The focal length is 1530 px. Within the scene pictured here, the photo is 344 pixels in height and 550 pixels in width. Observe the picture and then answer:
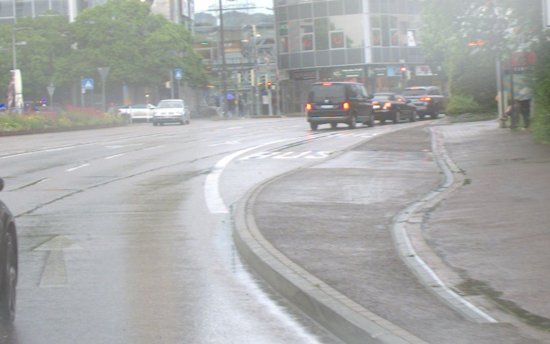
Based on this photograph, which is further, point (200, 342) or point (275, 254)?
point (275, 254)

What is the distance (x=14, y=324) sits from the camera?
30.0 ft

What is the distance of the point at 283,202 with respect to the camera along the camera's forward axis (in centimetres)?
1942

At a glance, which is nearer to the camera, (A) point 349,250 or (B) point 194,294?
(B) point 194,294

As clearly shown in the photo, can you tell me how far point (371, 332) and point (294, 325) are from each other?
48.8 inches

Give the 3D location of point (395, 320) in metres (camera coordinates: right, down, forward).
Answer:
(0.73, 0.90, 9.42)

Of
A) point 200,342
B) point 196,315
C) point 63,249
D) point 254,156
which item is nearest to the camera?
point 200,342

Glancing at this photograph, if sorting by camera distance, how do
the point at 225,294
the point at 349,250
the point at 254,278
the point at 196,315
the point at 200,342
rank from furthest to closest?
the point at 349,250, the point at 254,278, the point at 225,294, the point at 196,315, the point at 200,342

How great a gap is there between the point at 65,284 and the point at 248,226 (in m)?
3.74

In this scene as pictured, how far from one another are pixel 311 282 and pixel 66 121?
212 ft

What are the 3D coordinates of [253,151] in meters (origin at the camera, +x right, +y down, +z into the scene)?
(-0.55, -0.52, 39.48)

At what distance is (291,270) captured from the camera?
12.3m

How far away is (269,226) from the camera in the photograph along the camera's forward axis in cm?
1595

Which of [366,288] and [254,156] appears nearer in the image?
[366,288]

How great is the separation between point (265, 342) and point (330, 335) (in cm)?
53

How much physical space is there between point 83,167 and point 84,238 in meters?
17.3

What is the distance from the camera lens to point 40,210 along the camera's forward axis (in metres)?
21.3

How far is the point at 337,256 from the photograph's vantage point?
12.9 metres

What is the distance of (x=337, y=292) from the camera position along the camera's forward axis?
10.8 meters

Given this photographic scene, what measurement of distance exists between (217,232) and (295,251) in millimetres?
3872

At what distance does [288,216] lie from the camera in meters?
17.0

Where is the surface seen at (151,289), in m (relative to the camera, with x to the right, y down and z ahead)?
(-0.98, 0.92, 12.16)

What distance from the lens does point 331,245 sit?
1407 centimetres
